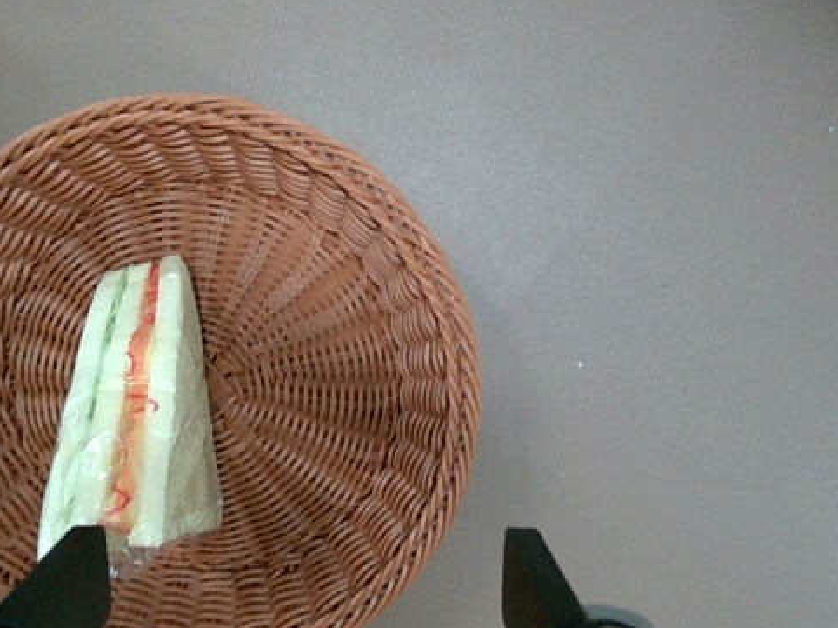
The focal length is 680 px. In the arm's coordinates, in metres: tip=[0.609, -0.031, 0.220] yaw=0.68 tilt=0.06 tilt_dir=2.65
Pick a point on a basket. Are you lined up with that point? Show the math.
Basket: pixel (374, 416)
Where the gripper would land: (345, 376)
Offset right in the image ≈ 0.017 m
Offset up in the image ≈ -0.022 m
Image right, in the arm's axes = (cos(yaw), sin(yaw)) = (cos(0.68), sin(0.68)) = (0.778, 0.629)
Image up, in the arm's axes = (-sin(yaw), cos(yaw)) = (-0.629, 0.778)
Move = offset right × image right + offset up × image up = 0.017 × (0.778, 0.629) + (-0.022) × (-0.629, 0.778) = (0.027, -0.006) m
New position = tip + move = (0.609, -0.031) + (0.027, -0.006) = (0.636, -0.037) m
Distance to move = √(0.027² + (-0.006)²) = 0.028 m
Lined up (within 0.02 m)? 0.028 ≥ 0.02, so no
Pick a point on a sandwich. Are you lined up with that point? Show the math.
Sandwich: pixel (133, 416)
Where the gripper would land: (345, 376)
Offset right in the image ≈ -0.087 m
Offset up in the image ≈ -0.001 m
Image right, in the arm's axes = (cos(yaw), sin(yaw)) = (cos(0.68), sin(0.68)) = (0.778, 0.629)
Image up, in the arm's axes = (-sin(yaw), cos(yaw)) = (-0.629, 0.778)
Move = offset right × image right + offset up × image up = -0.087 × (0.778, 0.629) + (-0.001) × (-0.629, 0.778) = (-0.067, -0.056) m
New position = tip + move = (0.609, -0.031) + (-0.067, -0.056) = (0.542, -0.087) m
Distance to move = √((-0.067)² + (-0.056)²) = 0.087 m
Lined up (within 0.02 m)? 0.087 ≥ 0.02, so no
